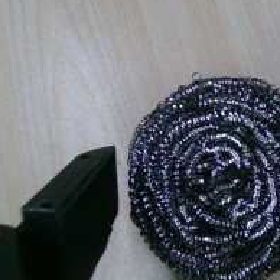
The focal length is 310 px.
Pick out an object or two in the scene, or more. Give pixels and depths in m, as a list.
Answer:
- round steel-wool scourer (232, 185): 0.077 m

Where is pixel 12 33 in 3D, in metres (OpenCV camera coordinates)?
(-0.053, -0.045, 0.146)

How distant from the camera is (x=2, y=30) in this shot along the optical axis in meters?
0.15

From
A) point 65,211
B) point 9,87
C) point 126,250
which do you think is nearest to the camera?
point 65,211

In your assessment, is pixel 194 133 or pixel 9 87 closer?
pixel 194 133

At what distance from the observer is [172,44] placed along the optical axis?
12.7cm

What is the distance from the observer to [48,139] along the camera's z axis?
0.441 ft

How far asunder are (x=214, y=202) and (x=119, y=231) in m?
0.05

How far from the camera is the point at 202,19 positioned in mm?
125

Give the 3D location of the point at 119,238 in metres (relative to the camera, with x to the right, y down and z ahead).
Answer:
(-0.007, 0.037, 0.121)

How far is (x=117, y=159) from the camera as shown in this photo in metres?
0.13

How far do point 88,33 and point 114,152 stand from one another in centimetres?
6.6

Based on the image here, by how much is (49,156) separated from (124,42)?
55 millimetres

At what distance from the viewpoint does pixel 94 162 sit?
0.09 meters

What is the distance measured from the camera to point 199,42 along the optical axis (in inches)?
4.87

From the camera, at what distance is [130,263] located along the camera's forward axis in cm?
11.9

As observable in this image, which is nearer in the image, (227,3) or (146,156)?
(146,156)
